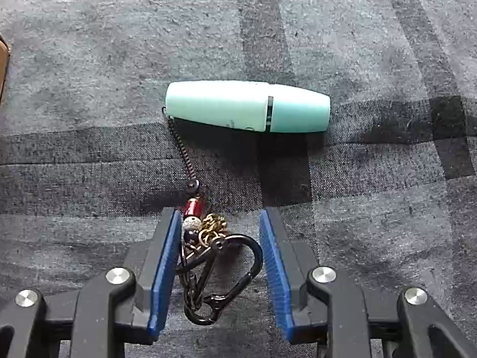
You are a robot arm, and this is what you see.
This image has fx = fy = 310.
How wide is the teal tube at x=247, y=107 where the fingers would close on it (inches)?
1.0 inches
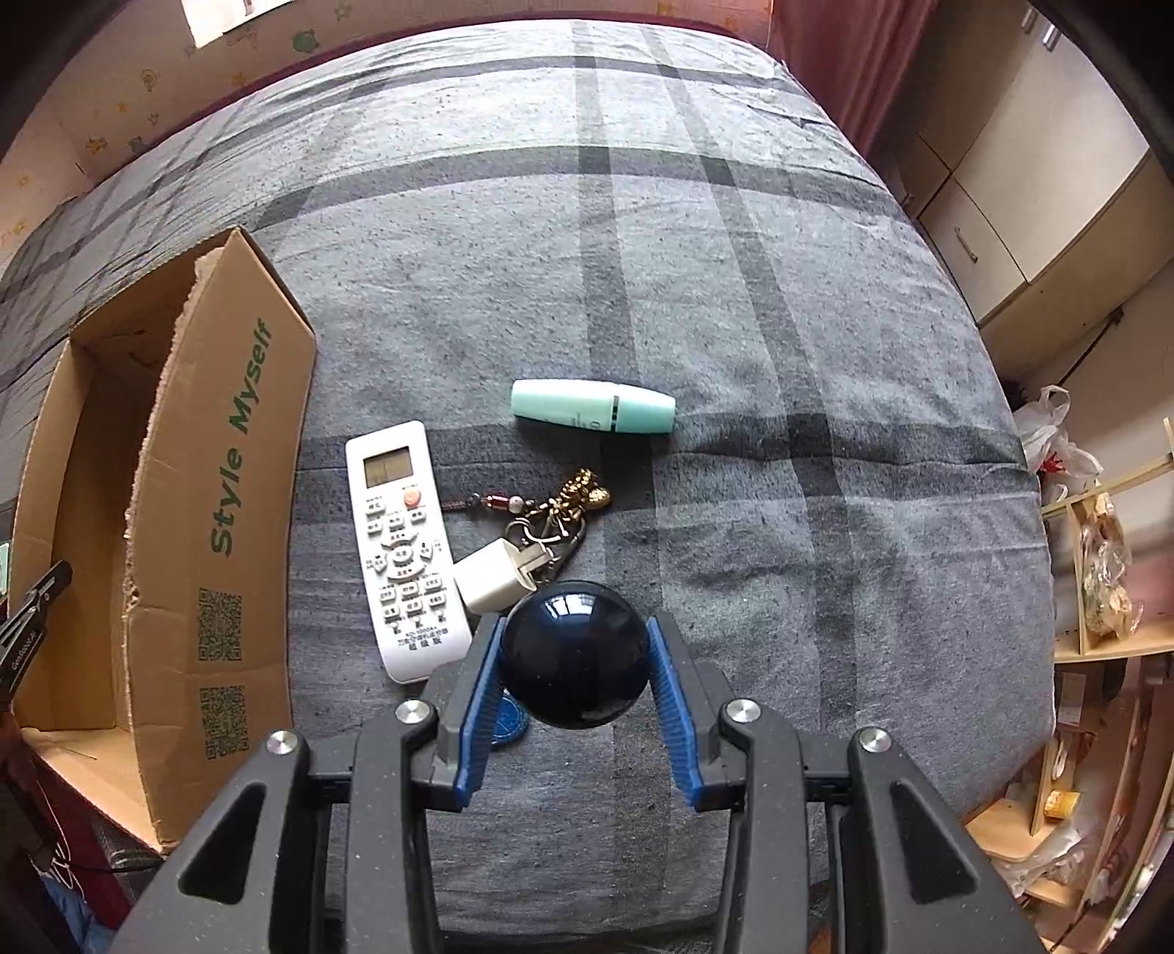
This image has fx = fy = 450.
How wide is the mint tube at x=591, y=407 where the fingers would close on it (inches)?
1.0 inches
